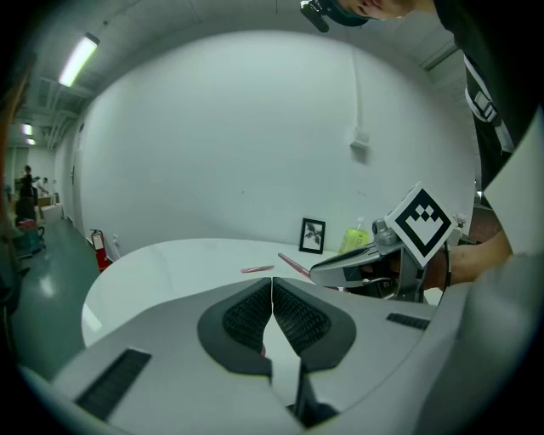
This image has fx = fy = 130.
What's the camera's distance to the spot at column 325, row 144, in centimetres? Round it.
56 cm
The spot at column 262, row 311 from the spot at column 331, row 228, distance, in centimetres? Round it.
62 cm
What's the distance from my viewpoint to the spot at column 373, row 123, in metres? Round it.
0.52 m
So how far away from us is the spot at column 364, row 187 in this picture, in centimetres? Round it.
58 cm
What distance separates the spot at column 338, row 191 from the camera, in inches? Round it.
23 in
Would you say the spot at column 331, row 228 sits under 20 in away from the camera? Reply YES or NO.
NO
